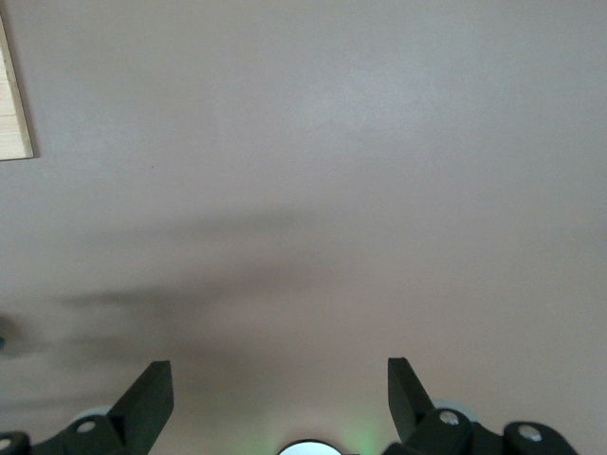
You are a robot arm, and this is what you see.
The estimated depth of the point at [469, 435] from the camera is 9.8 cm.
The point at [330, 95] sits 55.6 cm from the camera.
The point at [119, 296] lies at roughly 63.1 cm from the camera.
